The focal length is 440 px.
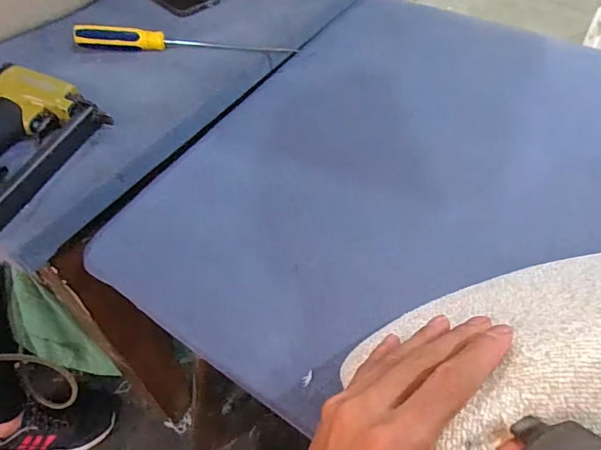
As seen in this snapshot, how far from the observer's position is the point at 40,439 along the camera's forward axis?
3.179 feet

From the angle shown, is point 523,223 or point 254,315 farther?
point 523,223

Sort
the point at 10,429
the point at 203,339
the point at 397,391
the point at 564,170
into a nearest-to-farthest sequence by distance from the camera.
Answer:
the point at 397,391, the point at 203,339, the point at 564,170, the point at 10,429

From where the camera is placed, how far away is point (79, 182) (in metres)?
0.45

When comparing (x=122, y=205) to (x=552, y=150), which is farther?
(x=552, y=150)

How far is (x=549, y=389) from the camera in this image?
206mm

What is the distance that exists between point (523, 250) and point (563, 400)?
0.28m

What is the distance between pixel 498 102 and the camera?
61.3cm

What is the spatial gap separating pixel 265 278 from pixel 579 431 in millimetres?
296

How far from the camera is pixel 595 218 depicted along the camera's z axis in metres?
0.48

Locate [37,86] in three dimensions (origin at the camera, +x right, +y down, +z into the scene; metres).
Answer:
(-0.277, -0.146, 0.462)

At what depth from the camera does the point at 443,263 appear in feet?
1.46

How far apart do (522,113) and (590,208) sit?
0.560 feet

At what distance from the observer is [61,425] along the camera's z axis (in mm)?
996

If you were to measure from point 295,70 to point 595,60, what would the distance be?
0.47m

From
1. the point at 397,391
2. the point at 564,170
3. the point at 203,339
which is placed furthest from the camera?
the point at 564,170

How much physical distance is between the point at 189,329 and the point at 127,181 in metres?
0.19

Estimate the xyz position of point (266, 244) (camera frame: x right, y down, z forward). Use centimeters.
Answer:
(-3.6, 2.1, 46.2)

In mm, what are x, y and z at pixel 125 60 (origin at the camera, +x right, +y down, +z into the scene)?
(-228, -213, 571)

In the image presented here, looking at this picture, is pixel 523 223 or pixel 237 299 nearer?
pixel 237 299

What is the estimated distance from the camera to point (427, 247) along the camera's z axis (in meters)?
0.46

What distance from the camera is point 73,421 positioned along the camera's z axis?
1015mm

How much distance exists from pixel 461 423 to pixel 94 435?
107.5 centimetres
